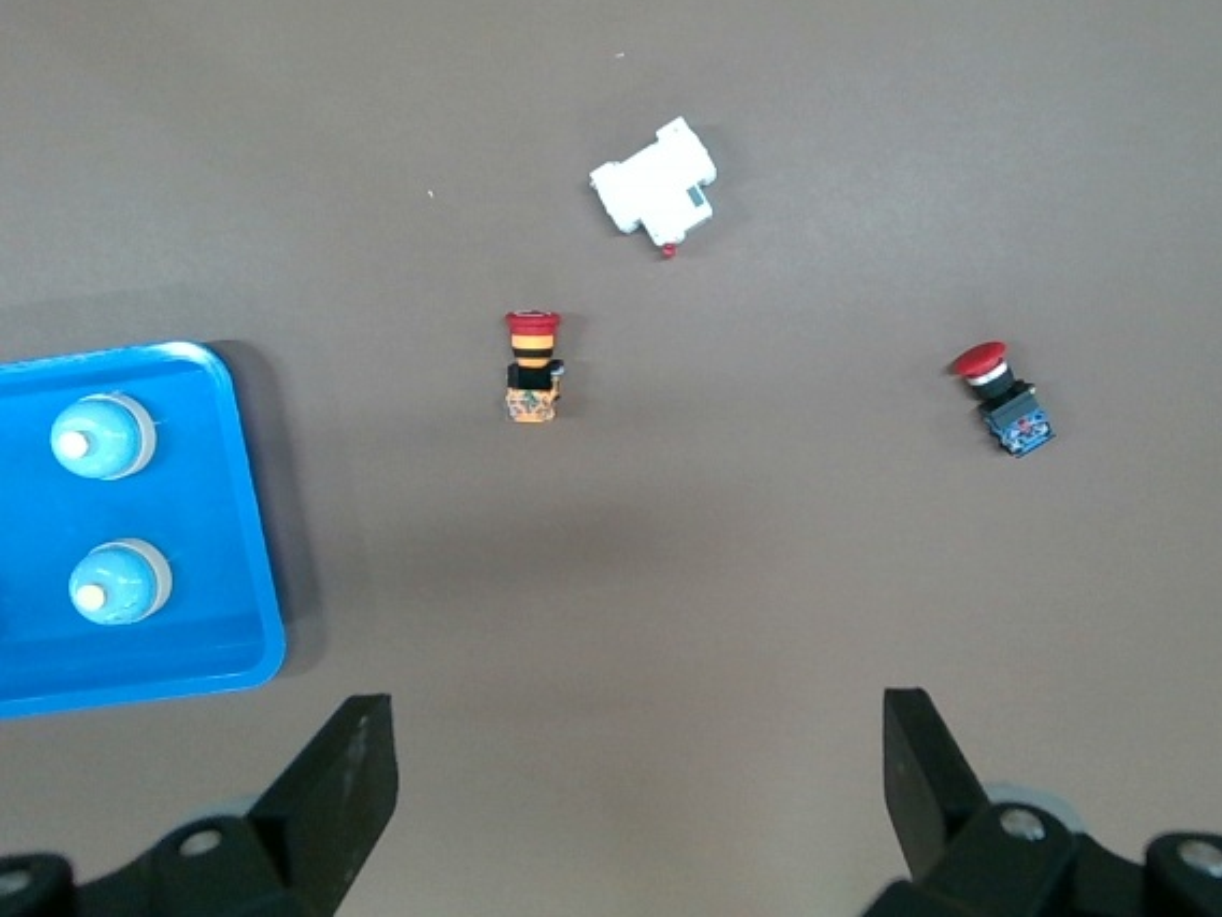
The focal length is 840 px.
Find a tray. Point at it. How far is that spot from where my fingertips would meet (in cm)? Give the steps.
Where the fingertips would meet: pixel (638, 707), depth ≈ 16.4 cm
Tray: pixel (218, 638), depth ≈ 64.3 cm
Forward = object depth - fingertip depth = 64.3 - 16.4 = 47.9 cm
Right of the fingertips ≈ -35.9 cm
Down from the fingertips ≈ 12.3 cm
Total distance = √(forward² + right² + down²) = √(47.9² + (-35.9)² + 12.3²) = 61.1 cm
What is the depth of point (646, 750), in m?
0.649
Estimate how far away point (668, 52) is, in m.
0.580
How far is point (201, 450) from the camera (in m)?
0.626
